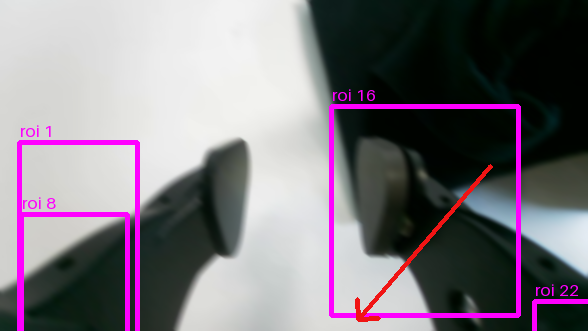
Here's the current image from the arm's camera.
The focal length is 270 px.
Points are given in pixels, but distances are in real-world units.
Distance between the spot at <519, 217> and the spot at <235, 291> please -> 0.180 meters
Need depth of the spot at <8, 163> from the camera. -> 0.205 meters
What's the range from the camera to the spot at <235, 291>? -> 0.165 meters
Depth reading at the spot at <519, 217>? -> 0.158 meters
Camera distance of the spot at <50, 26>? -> 0.237 meters
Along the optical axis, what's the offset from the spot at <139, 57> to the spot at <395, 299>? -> -0.065 meters
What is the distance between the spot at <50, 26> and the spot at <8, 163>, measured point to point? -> 0.118 meters
